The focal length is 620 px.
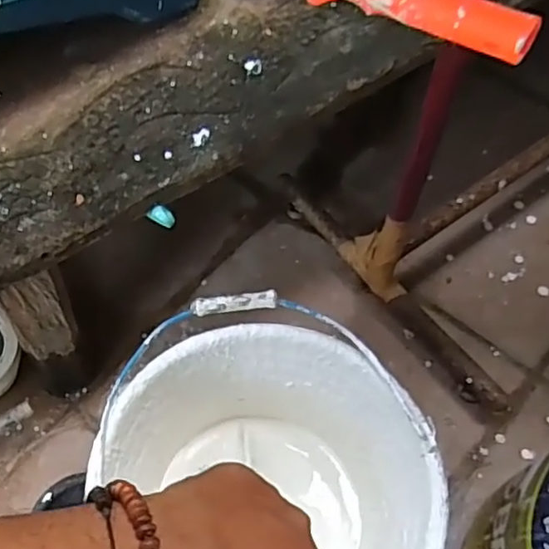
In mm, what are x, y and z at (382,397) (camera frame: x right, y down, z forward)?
(94, 112, 564)

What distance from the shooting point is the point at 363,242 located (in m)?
0.809

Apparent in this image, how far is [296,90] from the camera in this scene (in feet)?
1.982

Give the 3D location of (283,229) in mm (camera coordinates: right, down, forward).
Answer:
(8, -60, 878)

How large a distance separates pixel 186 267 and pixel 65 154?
12.81 inches

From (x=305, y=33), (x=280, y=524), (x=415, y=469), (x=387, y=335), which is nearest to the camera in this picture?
(x=280, y=524)

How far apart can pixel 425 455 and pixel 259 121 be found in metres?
0.333

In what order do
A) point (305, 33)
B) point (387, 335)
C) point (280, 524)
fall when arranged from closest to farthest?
point (280, 524)
point (305, 33)
point (387, 335)

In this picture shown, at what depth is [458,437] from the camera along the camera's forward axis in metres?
0.741

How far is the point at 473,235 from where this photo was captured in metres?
0.883

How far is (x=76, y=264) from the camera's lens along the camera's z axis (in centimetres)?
83.8

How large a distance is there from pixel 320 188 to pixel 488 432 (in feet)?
1.279

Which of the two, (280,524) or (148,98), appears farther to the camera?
(148,98)

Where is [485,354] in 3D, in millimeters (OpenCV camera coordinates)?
(254, 101, 795)

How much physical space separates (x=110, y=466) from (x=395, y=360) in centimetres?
40.1

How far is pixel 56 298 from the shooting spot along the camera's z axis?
0.644 meters

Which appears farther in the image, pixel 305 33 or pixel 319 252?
pixel 319 252

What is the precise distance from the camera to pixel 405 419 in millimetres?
546

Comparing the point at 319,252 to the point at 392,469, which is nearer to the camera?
the point at 392,469

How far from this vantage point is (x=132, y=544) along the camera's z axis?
0.806ft

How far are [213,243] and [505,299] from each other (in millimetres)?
385

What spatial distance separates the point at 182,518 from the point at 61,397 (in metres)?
0.528

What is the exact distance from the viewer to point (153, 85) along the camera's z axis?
565mm
